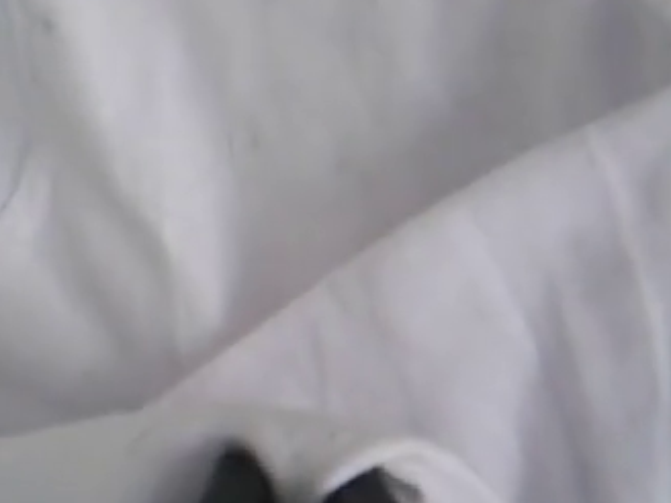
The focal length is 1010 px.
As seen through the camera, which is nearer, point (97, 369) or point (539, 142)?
point (539, 142)

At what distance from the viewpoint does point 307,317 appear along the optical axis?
17.7cm

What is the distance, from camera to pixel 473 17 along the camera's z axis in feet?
0.530

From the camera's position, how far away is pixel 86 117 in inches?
7.85

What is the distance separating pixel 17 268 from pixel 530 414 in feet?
0.385

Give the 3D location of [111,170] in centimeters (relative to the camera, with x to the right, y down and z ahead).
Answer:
(-4.5, -1.6, 19.9)

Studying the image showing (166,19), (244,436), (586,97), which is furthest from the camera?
(166,19)

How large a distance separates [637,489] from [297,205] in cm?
7.4

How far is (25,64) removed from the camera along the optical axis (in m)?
0.207

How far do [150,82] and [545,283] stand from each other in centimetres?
8.6

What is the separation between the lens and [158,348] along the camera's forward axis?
0.199 metres

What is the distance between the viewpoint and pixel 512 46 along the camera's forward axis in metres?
0.159

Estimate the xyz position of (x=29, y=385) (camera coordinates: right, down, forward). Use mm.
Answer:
(-67, 29, 219)

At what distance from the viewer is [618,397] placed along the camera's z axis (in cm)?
15.3

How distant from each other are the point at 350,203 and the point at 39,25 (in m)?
0.075

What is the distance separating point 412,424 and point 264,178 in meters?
0.052

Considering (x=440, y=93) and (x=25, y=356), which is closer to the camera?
(x=440, y=93)

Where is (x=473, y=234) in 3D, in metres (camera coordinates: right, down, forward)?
(0.021, -0.003, 0.158)

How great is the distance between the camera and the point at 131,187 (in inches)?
7.76

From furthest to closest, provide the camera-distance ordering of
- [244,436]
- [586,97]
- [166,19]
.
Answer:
[166,19] → [586,97] → [244,436]

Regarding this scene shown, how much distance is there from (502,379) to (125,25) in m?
0.098

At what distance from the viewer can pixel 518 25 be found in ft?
0.517

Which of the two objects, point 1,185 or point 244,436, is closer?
point 244,436
